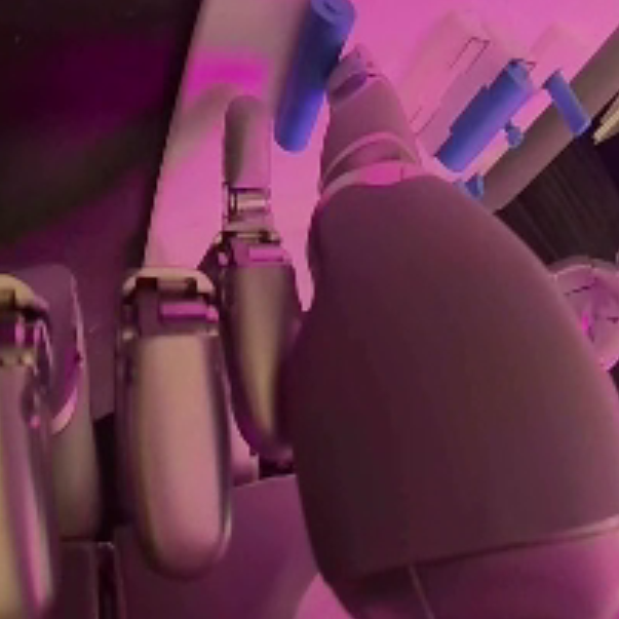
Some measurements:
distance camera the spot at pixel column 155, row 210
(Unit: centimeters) 15.4 centimeters
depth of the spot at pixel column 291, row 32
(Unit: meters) 0.116 meters
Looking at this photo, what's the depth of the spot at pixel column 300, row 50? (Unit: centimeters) 11.4 centimeters
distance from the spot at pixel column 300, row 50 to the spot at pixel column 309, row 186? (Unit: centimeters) 9.0 centimeters
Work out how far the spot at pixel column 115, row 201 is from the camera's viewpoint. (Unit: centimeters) 13.8 centimeters
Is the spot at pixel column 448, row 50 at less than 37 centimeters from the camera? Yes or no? Yes
